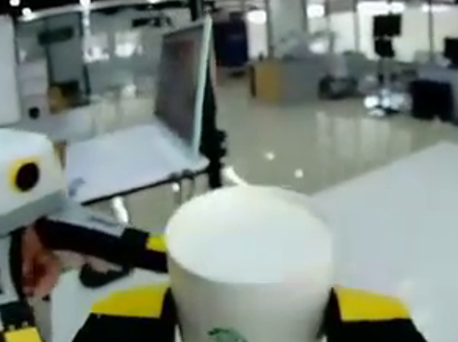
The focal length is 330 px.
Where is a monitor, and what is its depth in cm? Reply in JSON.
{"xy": [185, 60], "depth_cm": 60.1}
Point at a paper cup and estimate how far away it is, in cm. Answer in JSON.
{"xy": [250, 247], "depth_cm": 9.0}
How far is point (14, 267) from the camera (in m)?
0.164
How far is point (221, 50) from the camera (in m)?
5.763
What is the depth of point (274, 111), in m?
5.182
